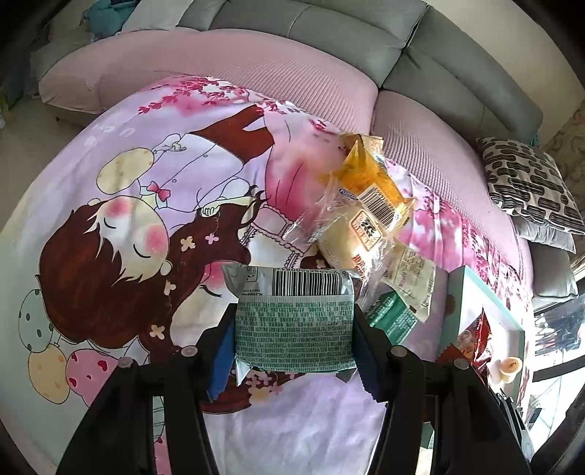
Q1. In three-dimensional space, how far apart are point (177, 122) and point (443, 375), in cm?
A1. Around 32.5 cm

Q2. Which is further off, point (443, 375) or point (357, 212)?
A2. Point (357, 212)

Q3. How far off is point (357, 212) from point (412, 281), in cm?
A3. Around 9.2 cm

